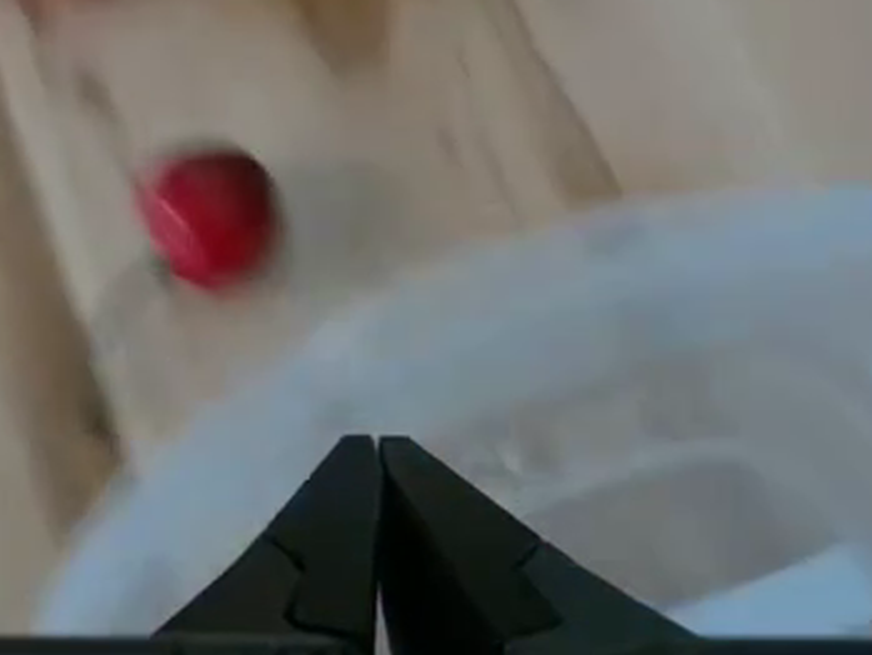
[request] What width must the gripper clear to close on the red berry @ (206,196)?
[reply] 2.1 centimeters.
